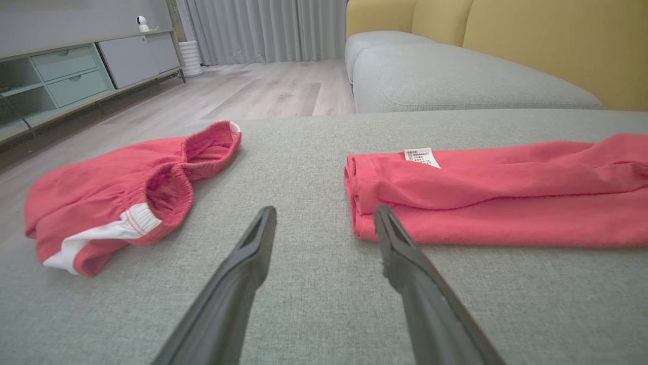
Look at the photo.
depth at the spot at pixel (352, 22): 2.4m.
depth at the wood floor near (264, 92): 2.0m.
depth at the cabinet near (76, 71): 1.4m.
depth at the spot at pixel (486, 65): 0.8m.
